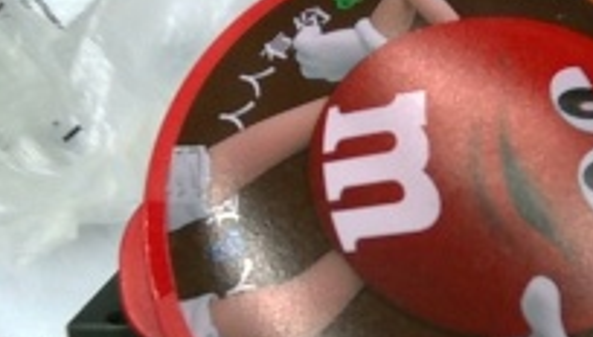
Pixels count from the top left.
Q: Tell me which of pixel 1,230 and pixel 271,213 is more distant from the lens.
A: pixel 1,230
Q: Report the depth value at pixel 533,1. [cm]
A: 8.1 cm
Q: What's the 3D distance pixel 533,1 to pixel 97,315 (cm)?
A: 6.7 cm
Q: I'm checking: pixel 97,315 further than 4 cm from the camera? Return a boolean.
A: true
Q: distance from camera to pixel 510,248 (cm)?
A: 6.6 cm
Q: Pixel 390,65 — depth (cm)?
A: 8.0 cm
